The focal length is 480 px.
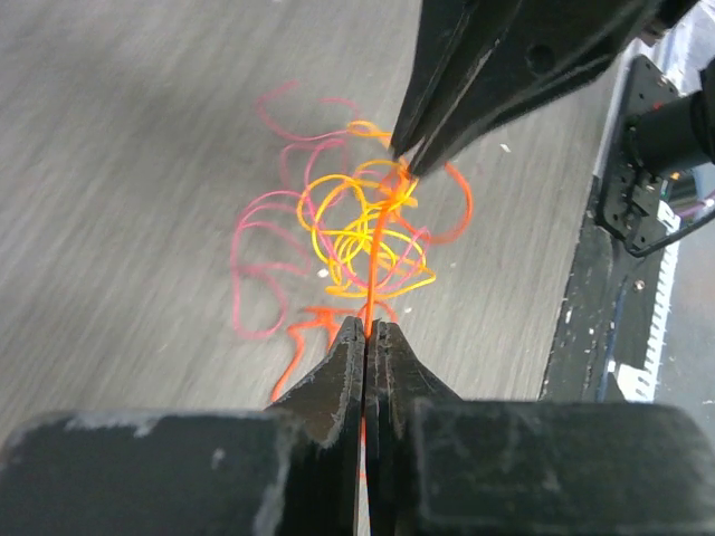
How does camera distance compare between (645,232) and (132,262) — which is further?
(645,232)

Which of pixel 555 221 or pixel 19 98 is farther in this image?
pixel 555 221

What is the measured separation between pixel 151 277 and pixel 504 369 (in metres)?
0.24

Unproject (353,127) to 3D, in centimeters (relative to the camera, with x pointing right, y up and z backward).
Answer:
(-0.2, 9.1, -31.5)

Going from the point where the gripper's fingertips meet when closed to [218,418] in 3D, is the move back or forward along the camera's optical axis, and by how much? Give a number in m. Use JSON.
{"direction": "back", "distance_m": 0.115}

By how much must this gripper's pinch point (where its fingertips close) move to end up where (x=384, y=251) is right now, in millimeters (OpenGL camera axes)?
(13, 29, -163)

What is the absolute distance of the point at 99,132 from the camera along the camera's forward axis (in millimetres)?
248

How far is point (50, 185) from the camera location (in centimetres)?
23.6

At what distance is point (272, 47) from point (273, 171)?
79 mm

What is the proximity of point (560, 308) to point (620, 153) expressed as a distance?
6.55 inches

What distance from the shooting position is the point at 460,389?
0.32m

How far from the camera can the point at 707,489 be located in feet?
0.10

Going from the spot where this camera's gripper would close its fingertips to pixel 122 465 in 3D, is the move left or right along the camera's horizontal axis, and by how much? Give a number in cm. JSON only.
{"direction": "left", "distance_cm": 2.0}

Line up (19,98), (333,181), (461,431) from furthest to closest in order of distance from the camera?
(333,181), (19,98), (461,431)

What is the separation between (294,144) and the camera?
0.965ft

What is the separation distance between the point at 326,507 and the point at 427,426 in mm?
26

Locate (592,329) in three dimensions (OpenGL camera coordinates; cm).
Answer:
(19.4, -5.1, -38.8)

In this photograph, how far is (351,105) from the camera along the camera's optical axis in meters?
0.32

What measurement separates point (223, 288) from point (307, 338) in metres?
0.06

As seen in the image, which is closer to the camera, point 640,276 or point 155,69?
point 155,69

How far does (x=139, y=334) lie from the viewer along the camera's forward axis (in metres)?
0.24

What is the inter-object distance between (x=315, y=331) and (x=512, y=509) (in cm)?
25.7

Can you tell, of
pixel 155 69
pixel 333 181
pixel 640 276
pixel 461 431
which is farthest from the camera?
pixel 640 276

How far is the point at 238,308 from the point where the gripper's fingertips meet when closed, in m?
0.14

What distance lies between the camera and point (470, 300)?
0.34 meters

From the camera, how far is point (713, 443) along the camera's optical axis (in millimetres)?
437

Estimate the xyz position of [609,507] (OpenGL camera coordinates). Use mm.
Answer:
(16, -15, -29)
